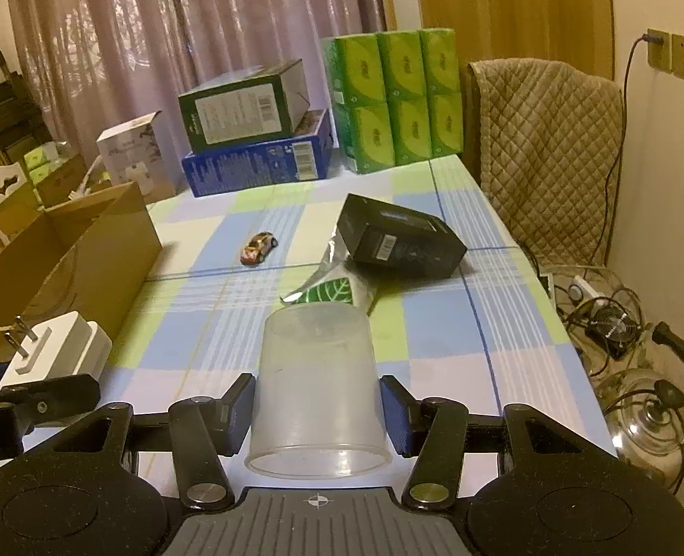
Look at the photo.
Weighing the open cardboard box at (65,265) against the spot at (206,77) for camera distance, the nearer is the open cardboard box at (65,265).
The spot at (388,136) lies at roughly 26.7 in from the camera.
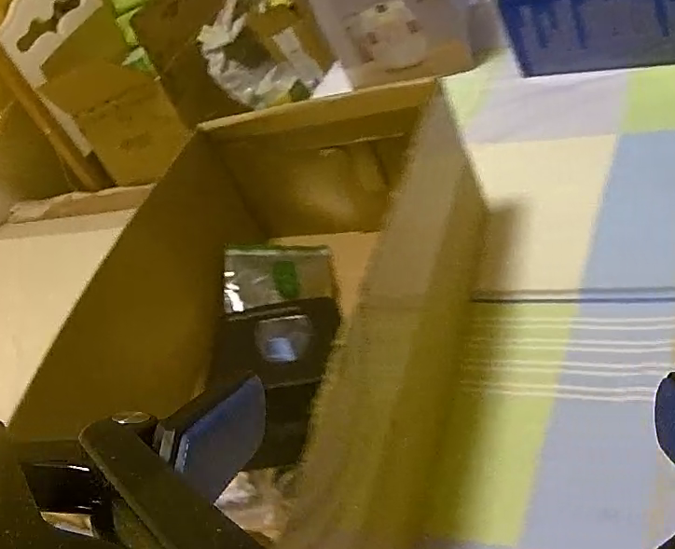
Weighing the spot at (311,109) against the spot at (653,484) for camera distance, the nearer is the spot at (653,484).
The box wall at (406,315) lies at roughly 14.7 in from the camera.
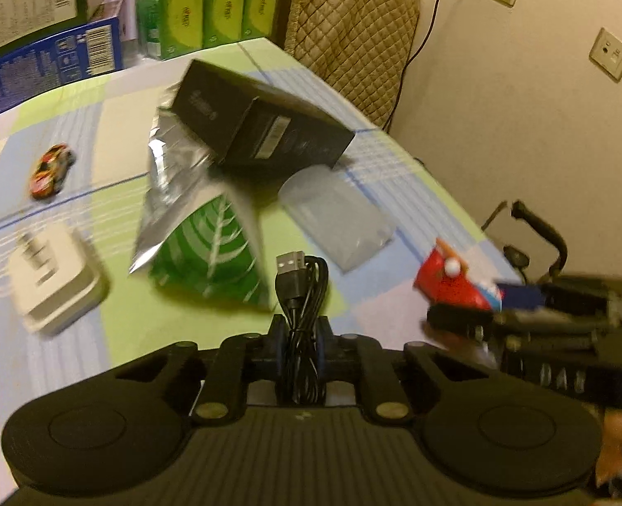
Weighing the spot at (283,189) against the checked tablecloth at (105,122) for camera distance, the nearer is the spot at (283,189).
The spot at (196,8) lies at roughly 13.3 in from the camera.
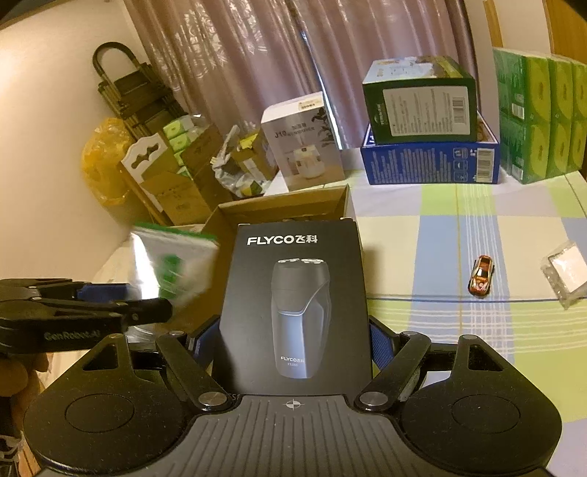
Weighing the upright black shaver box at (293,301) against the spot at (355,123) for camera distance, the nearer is the upright black shaver box at (293,301).
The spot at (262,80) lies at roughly 53.5 in from the camera.
